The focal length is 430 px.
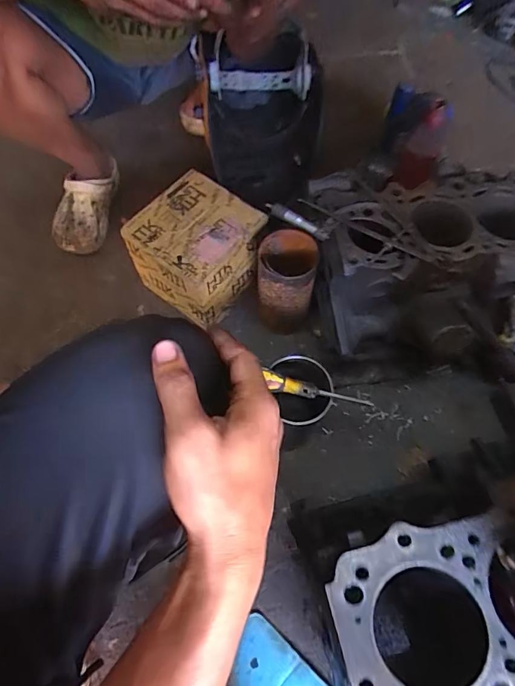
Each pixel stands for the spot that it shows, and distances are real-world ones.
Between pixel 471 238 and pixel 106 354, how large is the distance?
52.1 cm

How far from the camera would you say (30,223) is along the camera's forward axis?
0.978 meters

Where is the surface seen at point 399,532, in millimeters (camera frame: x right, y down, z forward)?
(130, 173, 394)

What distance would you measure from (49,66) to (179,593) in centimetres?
74.4

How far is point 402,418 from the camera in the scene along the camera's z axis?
0.761m

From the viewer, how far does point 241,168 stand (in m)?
0.930

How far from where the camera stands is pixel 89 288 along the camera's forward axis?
0.957 meters

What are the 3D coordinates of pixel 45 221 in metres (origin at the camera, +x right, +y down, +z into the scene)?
(-0.479, -0.275, 0.973)

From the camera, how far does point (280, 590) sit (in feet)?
2.123

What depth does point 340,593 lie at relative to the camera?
1.217 feet

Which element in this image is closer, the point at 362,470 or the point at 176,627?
the point at 176,627

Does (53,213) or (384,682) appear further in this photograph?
(53,213)

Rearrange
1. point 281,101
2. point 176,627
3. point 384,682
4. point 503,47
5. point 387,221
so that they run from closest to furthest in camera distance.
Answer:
point 176,627 → point 384,682 → point 387,221 → point 281,101 → point 503,47

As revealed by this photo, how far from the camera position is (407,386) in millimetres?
785

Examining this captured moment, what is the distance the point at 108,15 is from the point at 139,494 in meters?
0.774

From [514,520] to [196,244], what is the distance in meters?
0.571

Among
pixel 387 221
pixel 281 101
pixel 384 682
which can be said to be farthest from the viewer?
pixel 281 101

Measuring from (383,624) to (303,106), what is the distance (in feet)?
2.786

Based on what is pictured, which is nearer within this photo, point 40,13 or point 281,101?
point 40,13

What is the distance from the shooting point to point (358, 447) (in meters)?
0.740

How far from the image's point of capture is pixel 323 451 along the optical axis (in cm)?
73.4

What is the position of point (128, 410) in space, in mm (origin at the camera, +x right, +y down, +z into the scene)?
(-75, 40, 250)

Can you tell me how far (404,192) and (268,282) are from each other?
240 millimetres
